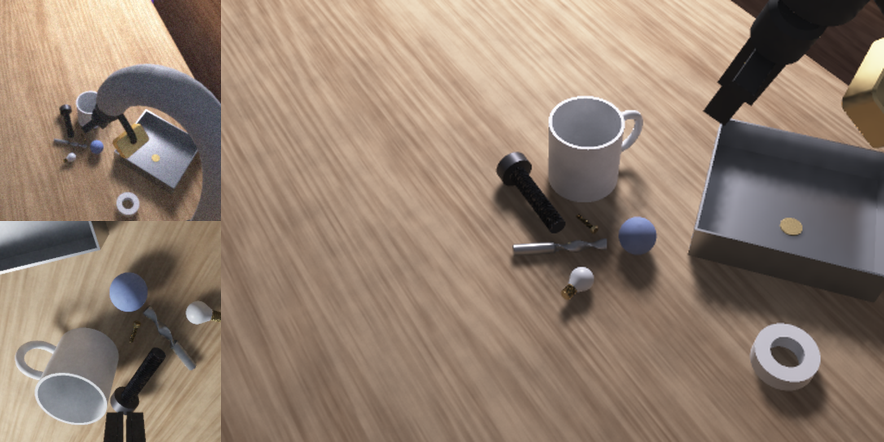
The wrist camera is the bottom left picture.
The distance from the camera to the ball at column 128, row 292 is 12.3 inches.
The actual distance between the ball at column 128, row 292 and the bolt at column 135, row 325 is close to 2.5 inches.
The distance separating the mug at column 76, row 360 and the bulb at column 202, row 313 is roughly 5.6 inches.
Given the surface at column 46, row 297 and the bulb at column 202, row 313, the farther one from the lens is the surface at column 46, row 297.
